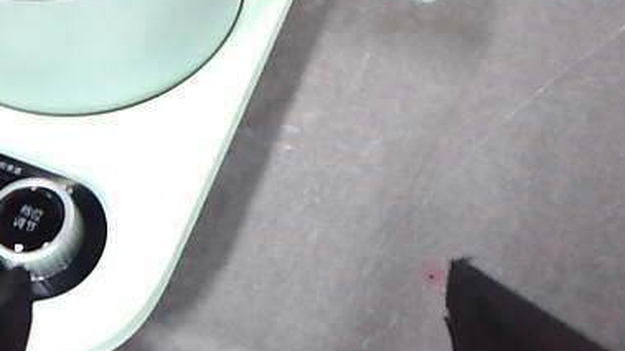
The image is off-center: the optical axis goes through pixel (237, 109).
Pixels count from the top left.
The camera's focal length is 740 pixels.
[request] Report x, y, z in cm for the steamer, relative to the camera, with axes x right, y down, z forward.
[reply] (-5.1, -2.9, 26.7)
